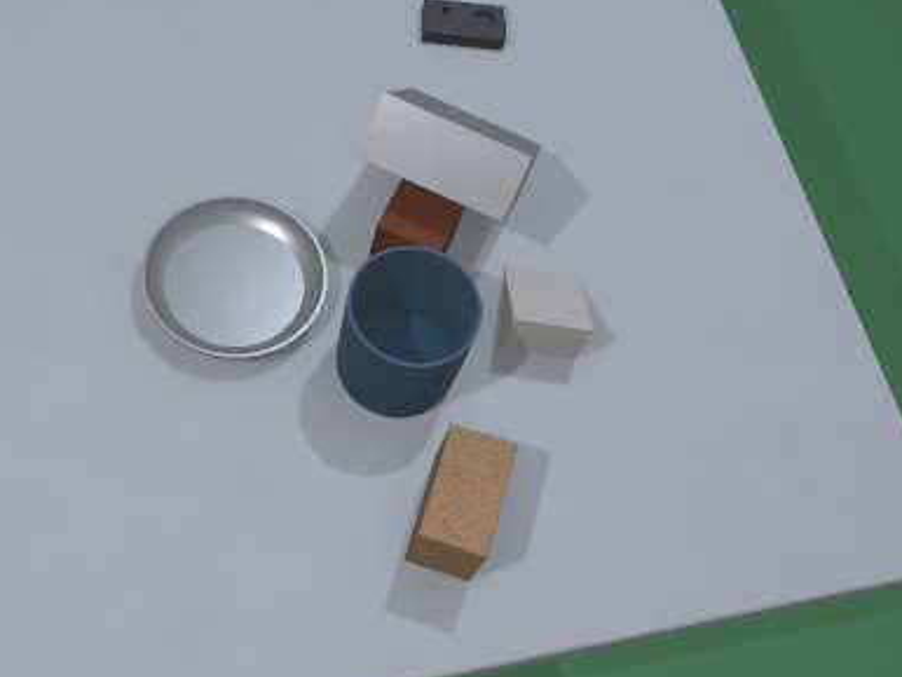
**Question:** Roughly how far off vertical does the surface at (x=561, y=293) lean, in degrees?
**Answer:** 56°

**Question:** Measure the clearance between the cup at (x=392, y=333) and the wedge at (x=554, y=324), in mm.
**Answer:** 33 millimetres

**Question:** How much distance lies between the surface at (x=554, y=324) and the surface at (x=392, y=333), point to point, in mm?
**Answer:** 114 millimetres

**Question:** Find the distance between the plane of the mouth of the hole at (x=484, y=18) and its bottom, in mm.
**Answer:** 6 millimetres

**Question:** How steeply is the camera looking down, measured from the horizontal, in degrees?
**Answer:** 62°

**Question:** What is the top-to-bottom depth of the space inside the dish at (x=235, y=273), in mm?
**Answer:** 15 millimetres

